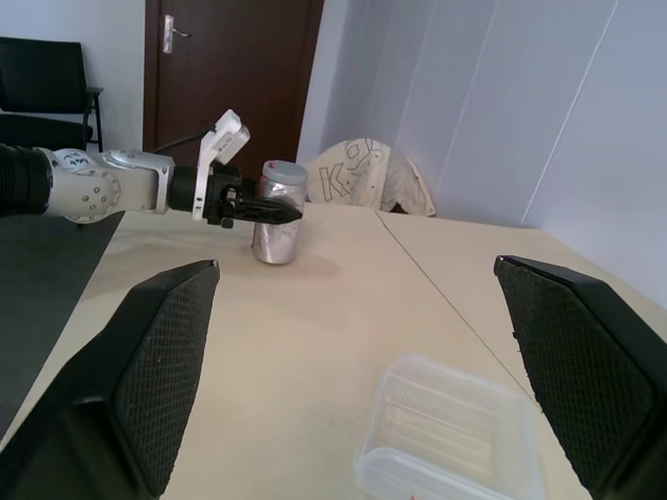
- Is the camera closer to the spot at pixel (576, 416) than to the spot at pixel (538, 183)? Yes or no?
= Yes.
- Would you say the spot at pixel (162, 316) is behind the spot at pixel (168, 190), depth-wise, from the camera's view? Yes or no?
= No.
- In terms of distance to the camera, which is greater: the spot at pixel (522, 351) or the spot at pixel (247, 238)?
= spot at pixel (247, 238)
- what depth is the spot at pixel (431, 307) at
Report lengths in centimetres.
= 48.1
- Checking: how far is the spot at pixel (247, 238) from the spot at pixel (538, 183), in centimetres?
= 68.0
